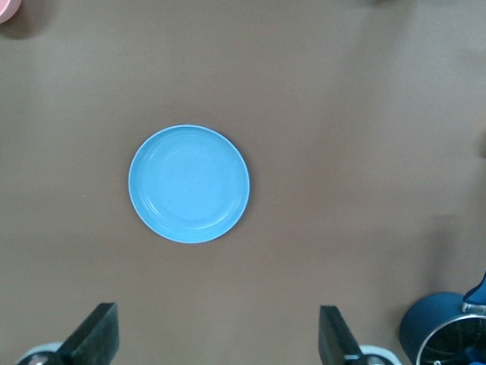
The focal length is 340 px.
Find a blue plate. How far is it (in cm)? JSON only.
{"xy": [190, 178], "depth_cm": 58.5}
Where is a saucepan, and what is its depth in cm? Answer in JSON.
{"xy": [448, 329], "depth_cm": 56.7}
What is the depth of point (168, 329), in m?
0.656
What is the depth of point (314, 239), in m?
0.612
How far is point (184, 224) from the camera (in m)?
0.603
